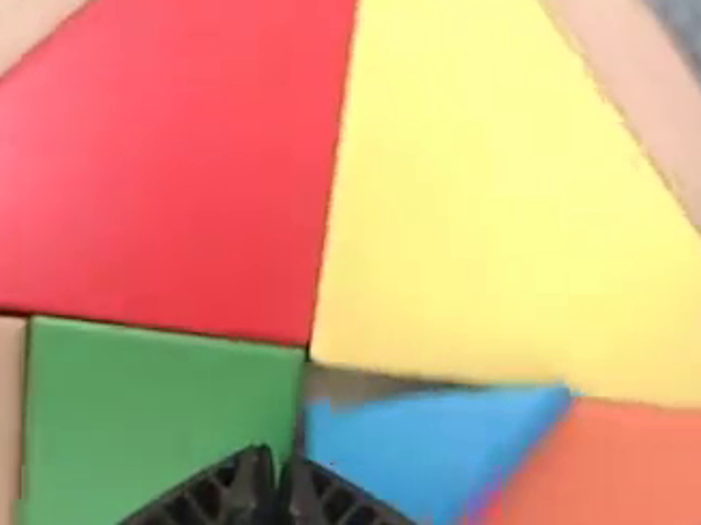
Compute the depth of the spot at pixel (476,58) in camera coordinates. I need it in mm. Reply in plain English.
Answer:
By my estimate, the spot at pixel (476,58) is 119 millimeters from the camera.
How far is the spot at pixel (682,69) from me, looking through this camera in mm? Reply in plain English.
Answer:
Measured from the camera, the spot at pixel (682,69) is 120 millimeters away.
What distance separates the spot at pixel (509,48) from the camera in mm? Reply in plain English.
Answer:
The spot at pixel (509,48) lies at roughly 118 millimeters from the camera.
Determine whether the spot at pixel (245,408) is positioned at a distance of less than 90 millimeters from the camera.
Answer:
Nope
